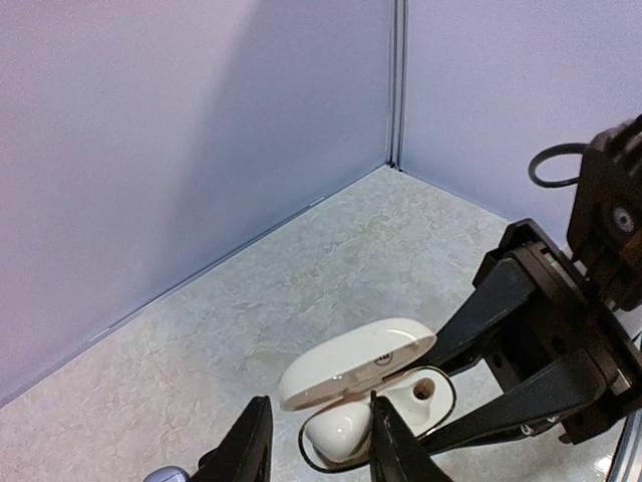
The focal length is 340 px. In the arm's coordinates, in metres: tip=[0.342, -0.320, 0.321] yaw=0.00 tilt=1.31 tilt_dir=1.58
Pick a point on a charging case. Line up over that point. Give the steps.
Charging case: at (333, 379)
Where the gripper would land: (319, 416)
Offset right in the image: about 0.005 m
Offset up in the image: about 0.007 m
Image right, in the arm's axes = (cos(yaw), sin(yaw)) = (cos(0.00), sin(0.00)) = (1.000, 0.000)
Image up, in the arm's axes = (-sin(yaw), cos(yaw)) = (0.000, 1.000)
Move = offset right * image right + offset up * image up = 0.005 * (1.000, 0.000) + 0.007 * (0.000, 1.000) = (0.005, 0.007) m
Target = tip + move = (0.342, -0.320) + (0.005, 0.007) = (0.347, -0.313) m
Length of the move = sqrt(0.005^2 + 0.007^2) = 0.009 m
Already lined up (within 0.02 m)? 0.009 < 0.02, so yes
